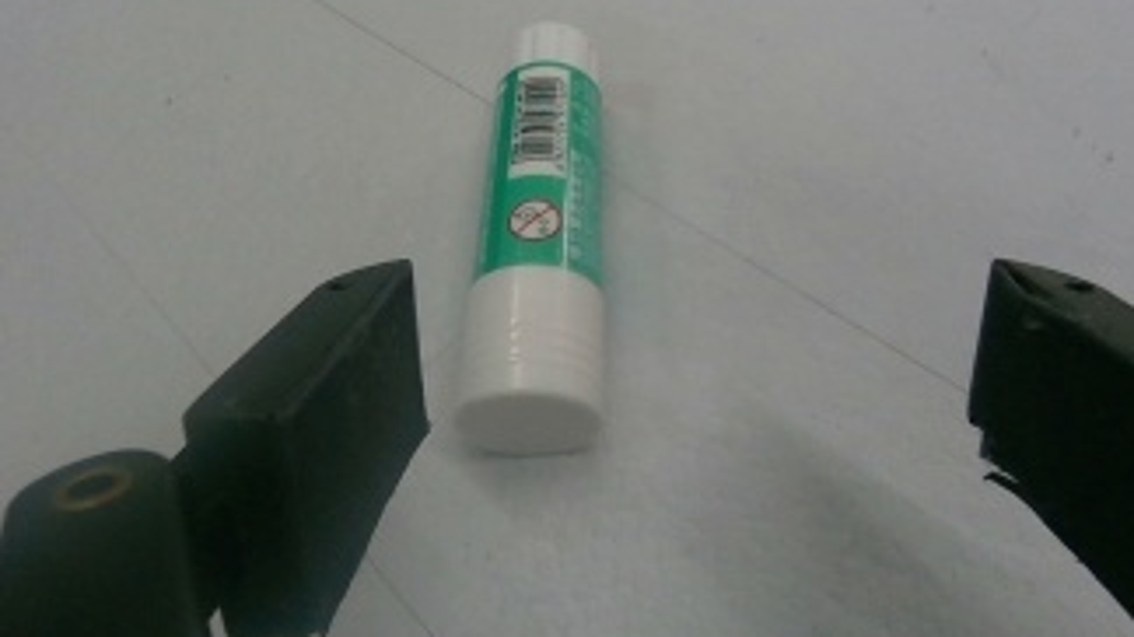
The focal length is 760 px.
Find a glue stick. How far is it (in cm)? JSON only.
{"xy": [530, 411], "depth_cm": 12.7}
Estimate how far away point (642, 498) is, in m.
0.134
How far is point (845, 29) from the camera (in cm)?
20.3
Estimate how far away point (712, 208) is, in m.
0.171
